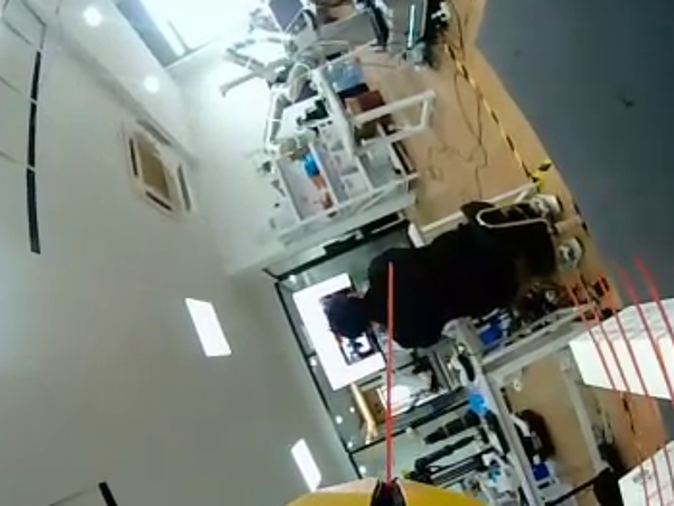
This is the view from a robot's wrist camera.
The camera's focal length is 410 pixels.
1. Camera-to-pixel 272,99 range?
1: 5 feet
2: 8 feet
2
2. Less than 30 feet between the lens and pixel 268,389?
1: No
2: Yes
2
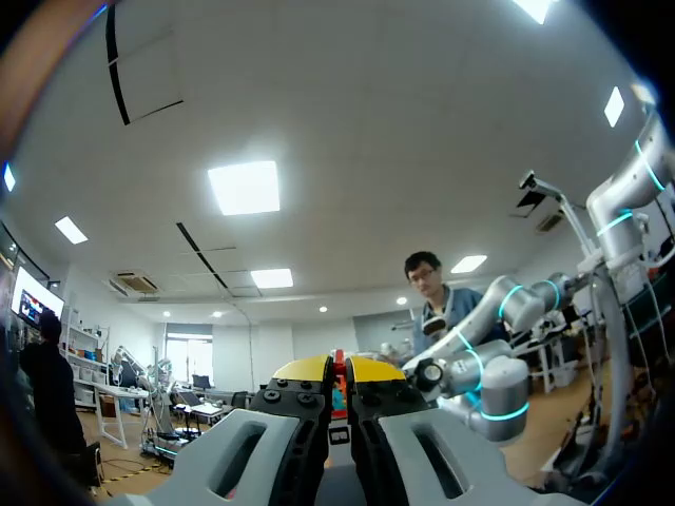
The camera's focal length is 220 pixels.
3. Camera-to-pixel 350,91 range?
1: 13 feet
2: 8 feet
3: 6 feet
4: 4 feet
4
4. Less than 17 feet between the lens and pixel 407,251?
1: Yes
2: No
1
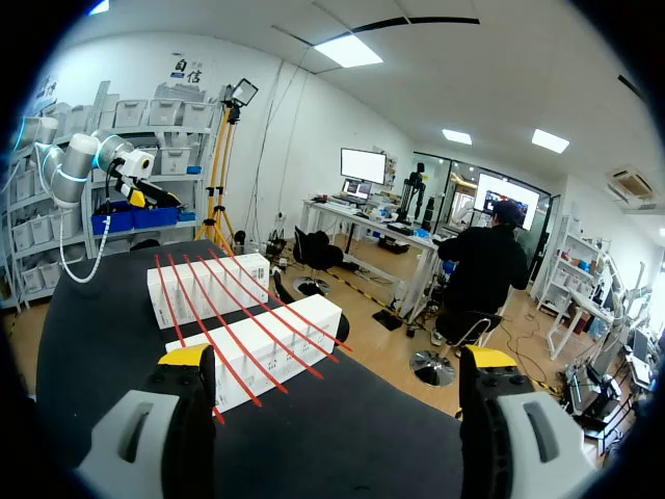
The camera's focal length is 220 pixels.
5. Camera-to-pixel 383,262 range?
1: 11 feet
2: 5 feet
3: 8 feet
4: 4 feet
1
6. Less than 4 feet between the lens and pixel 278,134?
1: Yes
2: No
2
